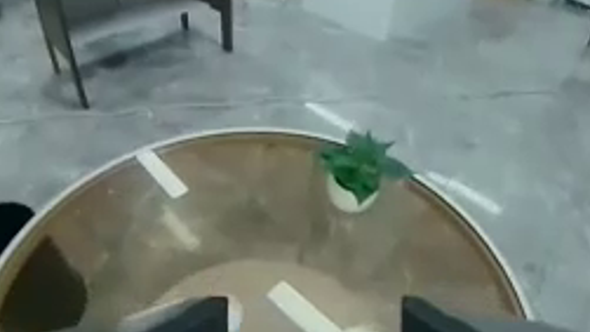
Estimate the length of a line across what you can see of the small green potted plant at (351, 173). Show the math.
Actual size: about 7.7 cm
Endpoints: (329, 189), (386, 151)
Size in the image = sqrt((386 - 329)^2 + (189 - 151)^2) = 69 px
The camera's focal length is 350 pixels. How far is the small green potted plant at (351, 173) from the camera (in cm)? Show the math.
Distance = focal length * actual size / size in the image = 350 * 7.7 / 69 = 39.1 cm
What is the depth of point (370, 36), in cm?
199.2
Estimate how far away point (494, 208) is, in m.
1.010
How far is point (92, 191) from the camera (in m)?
0.412
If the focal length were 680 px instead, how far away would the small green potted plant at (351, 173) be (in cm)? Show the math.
Distance = focal length * actual size / size in the image = 680 * 7.7 / 69 = 75.9 cm
